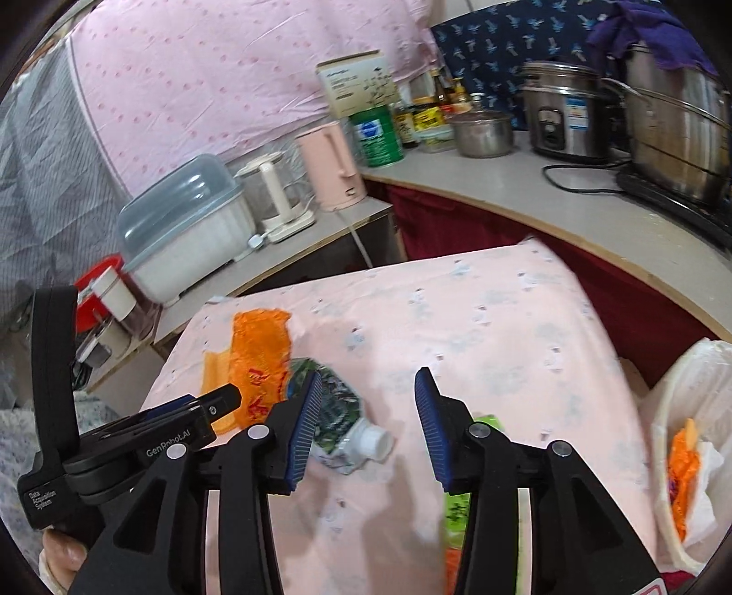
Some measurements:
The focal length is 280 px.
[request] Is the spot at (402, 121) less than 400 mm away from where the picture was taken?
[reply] No.
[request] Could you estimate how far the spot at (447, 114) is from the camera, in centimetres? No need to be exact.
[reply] 82
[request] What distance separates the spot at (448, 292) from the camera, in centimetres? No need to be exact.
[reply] 34
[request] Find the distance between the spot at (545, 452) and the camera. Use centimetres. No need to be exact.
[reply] 6
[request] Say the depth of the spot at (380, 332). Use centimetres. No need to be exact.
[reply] 33
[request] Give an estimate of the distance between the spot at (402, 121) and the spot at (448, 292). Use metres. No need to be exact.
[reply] 0.79
